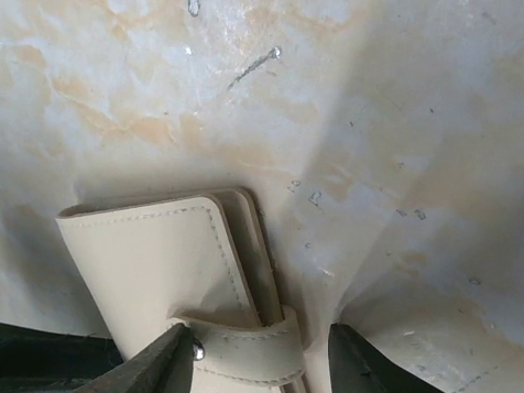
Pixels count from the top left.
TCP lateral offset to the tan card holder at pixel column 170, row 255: left: 2.9 centimetres
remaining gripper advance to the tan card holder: 1.9 centimetres
